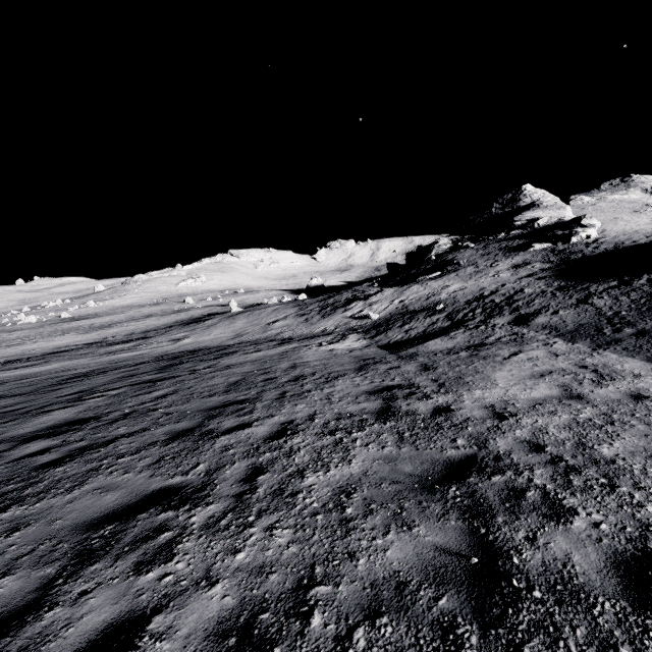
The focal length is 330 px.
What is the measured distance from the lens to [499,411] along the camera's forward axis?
6.39m

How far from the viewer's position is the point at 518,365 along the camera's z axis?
30.9 feet

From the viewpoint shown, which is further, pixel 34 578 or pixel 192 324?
pixel 192 324

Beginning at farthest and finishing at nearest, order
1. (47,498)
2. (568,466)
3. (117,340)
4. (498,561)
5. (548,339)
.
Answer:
(117,340), (548,339), (47,498), (568,466), (498,561)

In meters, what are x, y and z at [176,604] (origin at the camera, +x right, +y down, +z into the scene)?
(-1.25, 2.33, 2.72)

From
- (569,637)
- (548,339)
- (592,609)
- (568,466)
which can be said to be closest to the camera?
(569,637)

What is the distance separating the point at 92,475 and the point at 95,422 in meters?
3.62

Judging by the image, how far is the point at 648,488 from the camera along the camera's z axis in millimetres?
3615

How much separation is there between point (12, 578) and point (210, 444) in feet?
9.44

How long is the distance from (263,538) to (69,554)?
209 cm

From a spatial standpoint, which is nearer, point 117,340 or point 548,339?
point 548,339

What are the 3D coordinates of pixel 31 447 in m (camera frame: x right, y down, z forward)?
(-6.27, 2.59, 6.93)

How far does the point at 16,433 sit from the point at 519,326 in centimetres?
1791

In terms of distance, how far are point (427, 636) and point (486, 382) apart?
22.4 ft

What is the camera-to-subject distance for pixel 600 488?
12.0ft

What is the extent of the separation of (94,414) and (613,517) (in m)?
10.8

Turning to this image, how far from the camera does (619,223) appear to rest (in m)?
37.7

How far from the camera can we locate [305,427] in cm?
627

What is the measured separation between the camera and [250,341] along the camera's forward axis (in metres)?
22.9

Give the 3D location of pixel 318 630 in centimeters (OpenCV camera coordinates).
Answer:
(-6, 222, 238)

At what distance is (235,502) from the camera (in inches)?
160

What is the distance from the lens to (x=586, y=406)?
6.34 meters

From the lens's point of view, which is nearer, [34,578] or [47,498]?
[34,578]
